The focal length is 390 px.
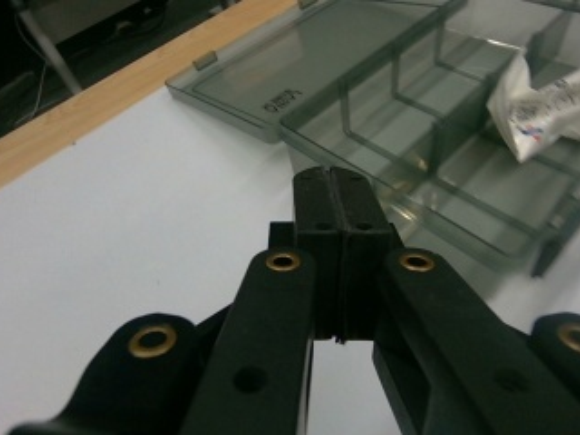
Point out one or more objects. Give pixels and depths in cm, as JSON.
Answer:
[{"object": "box", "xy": [425, 109], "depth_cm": 25.5}]

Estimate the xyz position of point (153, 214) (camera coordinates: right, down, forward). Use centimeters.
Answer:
(-8.1, -0.2, 23.7)

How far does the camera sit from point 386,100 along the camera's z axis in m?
0.263

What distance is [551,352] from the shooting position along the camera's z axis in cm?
5.7

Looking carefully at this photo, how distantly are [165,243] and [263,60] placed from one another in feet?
0.586

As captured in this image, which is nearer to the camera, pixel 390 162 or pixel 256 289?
pixel 256 289

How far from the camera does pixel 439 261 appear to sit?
0.078m

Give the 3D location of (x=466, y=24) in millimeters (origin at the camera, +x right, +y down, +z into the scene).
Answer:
(132, -144, 287)

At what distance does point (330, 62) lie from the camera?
305 millimetres

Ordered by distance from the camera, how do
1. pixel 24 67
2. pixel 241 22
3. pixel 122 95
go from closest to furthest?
pixel 122 95, pixel 241 22, pixel 24 67

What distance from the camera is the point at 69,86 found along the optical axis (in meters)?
1.456

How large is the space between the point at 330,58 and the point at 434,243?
0.196 meters

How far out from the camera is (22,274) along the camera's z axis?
0.732 ft

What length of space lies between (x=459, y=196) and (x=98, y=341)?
19.7 cm

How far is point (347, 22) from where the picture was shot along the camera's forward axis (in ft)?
1.119

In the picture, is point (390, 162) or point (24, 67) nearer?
point (390, 162)

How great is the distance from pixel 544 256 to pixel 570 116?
0.089 m

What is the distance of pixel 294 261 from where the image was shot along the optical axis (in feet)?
0.262
